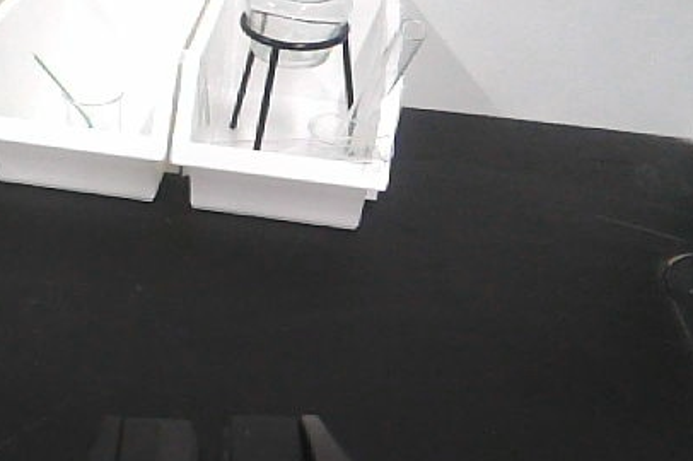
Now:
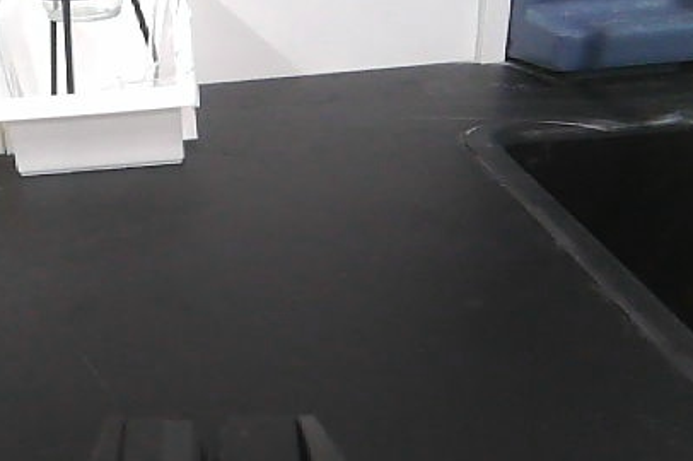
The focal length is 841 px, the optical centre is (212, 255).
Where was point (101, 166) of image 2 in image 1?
[272, 217]
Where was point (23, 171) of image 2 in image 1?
[194, 204]
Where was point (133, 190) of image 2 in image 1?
[301, 260]
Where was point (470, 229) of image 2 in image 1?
[647, 419]
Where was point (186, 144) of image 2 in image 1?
[365, 205]
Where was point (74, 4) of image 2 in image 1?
[283, 52]
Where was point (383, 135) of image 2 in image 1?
[575, 240]
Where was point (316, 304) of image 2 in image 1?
out of view
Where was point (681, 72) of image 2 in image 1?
out of view
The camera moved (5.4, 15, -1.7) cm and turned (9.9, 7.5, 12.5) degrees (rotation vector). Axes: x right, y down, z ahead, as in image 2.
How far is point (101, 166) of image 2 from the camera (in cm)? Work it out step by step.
In image 1: (272, 217)
Lens distortion: small
Without the rotation = (272, 217) rotated by (-9.9, -7.5, -12.5) degrees = (169, 362)
Parallax in y = 362 - 166 = 196 px
Pixels from centre = 362 - 255 = 107 px
Depth = (focal length * move down - pixels from centre * move ahead) / parallax = (841 * 15 - 107 * (-1.7)) / 196 = (12615 - (-181.9)) / 196 = 12796.9 / 196 = 65.3 cm
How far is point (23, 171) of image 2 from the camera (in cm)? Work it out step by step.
In image 1: (194, 204)
Lens distortion: small
Without the rotation = (194, 204) rotated by (-9.9, -7.5, -12.5) degrees = (88, 366)
Parallax in y = 366 - 171 = 195 px
Pixels from centre = 366 - 255 = 111 px
Depth = (focal length * move down - pixels from centre * move ahead) / parallax = (841 * 15 - 111 * (-1.7)) / 195 = (12615 - (-188.7)) / 195 = 12803.7 / 195 = 65.7 cm
